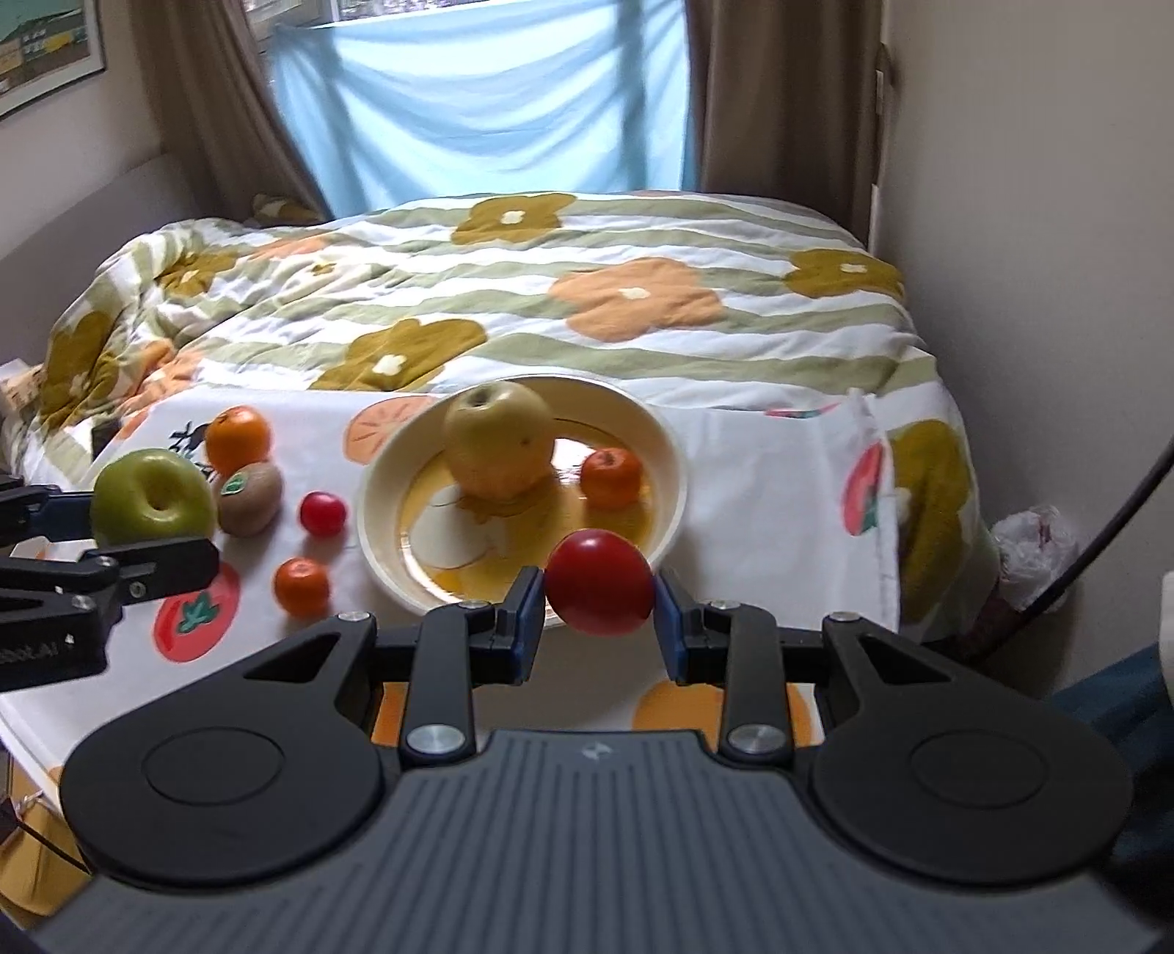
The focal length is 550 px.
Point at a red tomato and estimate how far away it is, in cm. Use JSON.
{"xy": [601, 591], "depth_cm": 13.1}
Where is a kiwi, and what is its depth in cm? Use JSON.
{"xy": [250, 494], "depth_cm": 32.3}
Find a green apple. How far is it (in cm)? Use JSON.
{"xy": [152, 494], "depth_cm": 14.1}
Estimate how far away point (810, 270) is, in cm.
92.5
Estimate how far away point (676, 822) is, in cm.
4.4
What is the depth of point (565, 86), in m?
1.312
